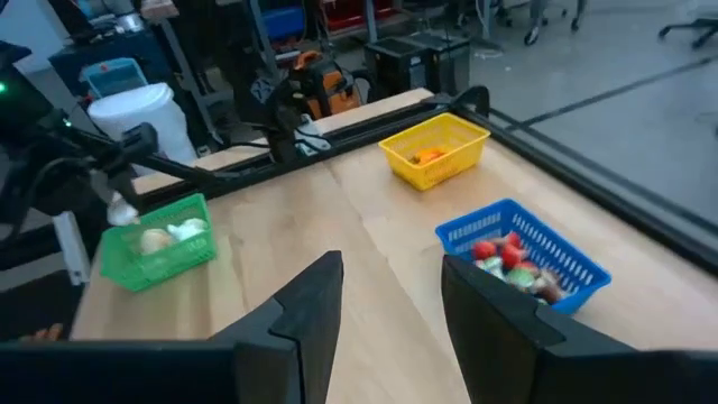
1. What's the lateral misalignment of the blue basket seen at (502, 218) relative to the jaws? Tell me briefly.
That's 16.9 centimeters right.
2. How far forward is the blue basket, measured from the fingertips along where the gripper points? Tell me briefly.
33.3 centimeters from the fingertips.
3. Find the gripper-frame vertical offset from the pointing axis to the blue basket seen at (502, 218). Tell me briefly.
It's 12.5 centimeters down.
